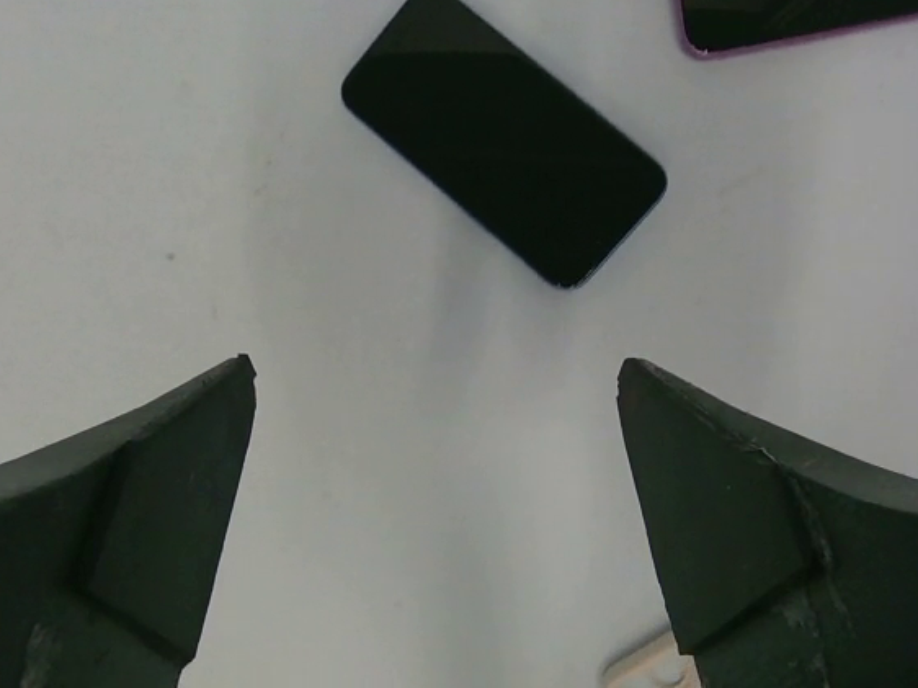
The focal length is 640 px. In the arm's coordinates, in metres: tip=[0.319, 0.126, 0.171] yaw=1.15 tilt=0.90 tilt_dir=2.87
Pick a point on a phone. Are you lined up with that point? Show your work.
Phone: at (536, 165)
Where the gripper would land if it went straight down: (492, 327)
Gap right in the image ≈ 0.022 m
Gap up in the image ≈ 0.074 m
Image right, in the arm's axes = (cos(yaw), sin(yaw)) = (cos(1.15), sin(1.15)) = (0.408, 0.913)
Image up, in the arm's axes = (-sin(yaw), cos(yaw)) = (-0.913, 0.408)
Move = gap right × image right + gap up × image up = 0.022 × (0.408, 0.913) + 0.074 × (-0.913, 0.408) = (-0.059, 0.050) m
New position = tip + move = (0.319, 0.126) + (-0.059, 0.050) = (0.260, 0.176) m
Length of the move = √((-0.059)² + 0.050²) = 0.077 m
Lined up (within 0.02 m)? 0.077 ≥ 0.02, so no
